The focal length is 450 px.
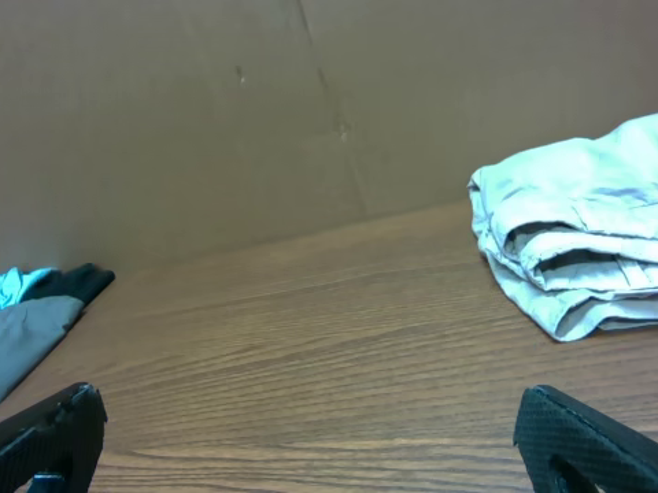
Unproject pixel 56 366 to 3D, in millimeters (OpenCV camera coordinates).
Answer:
(-335, 148, 530)

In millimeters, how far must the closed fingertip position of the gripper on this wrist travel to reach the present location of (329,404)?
274

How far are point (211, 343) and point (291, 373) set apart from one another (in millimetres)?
124

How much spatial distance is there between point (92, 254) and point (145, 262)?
98 mm

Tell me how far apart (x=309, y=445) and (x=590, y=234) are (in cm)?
28.2

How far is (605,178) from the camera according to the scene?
1.419 feet

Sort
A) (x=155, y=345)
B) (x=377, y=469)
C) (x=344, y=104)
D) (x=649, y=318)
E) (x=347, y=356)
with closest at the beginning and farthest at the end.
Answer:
(x=377, y=469) < (x=649, y=318) < (x=347, y=356) < (x=155, y=345) < (x=344, y=104)

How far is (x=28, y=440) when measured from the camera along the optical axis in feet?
0.225

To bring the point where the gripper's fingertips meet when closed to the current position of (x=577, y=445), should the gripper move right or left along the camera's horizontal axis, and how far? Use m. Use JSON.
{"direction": "right", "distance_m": 0.047}

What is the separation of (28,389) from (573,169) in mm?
648

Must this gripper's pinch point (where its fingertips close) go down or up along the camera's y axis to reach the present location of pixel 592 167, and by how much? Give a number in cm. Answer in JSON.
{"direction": "up", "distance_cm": 11.3}

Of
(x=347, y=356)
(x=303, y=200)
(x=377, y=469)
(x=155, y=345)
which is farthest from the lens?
(x=303, y=200)

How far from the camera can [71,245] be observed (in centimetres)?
74.0

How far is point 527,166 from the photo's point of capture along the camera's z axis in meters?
0.488

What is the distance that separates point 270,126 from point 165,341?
0.303 metres

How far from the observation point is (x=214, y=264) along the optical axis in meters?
0.672

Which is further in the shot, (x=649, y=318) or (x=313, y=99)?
(x=313, y=99)

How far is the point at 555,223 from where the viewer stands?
0.392 meters

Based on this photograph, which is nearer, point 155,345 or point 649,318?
point 649,318

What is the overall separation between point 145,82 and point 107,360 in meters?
0.358

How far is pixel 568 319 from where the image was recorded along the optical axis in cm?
34.5

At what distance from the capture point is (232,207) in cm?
66.0

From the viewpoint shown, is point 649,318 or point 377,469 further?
point 649,318

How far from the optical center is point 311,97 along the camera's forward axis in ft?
1.845

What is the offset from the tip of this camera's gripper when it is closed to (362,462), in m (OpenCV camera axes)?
(0.026, 0.110, 0.204)

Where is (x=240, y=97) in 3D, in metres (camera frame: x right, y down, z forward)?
(-0.116, -0.194, 0.573)

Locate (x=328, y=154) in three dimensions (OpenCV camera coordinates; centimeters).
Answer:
(-0.2, -12.5, 59.9)
